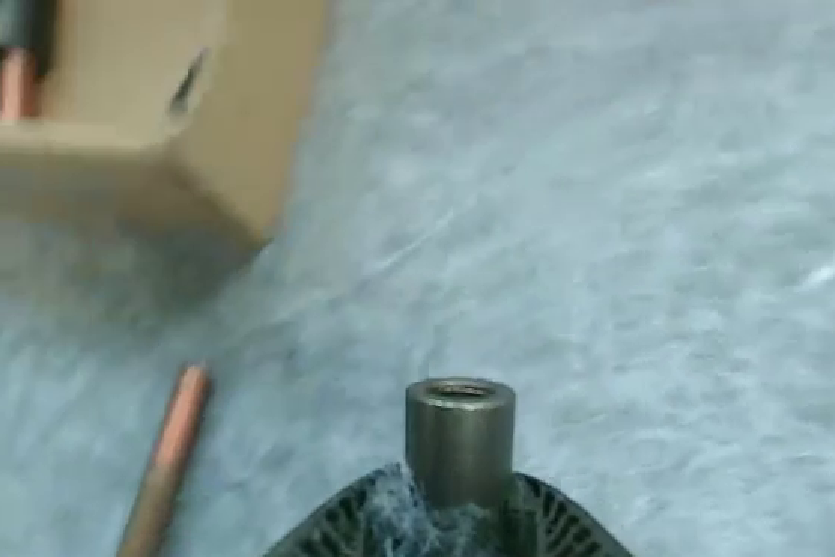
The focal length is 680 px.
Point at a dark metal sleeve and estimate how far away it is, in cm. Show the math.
Pixel: (459, 446)
Edge pixels: (405, 440), (511, 446)
Span in pixels = √((511 - 405)² + (446 - 440)²) = 106 px
Actual span ≈ 1.7 cm
Depth = focal length × actual span / span in pixels = 680 × 1.7 / 106 = 10.9 cm
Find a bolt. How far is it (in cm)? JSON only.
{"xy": [148, 517], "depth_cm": 17.3}
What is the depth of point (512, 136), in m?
0.19
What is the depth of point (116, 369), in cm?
19.3
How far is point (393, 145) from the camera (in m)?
0.19
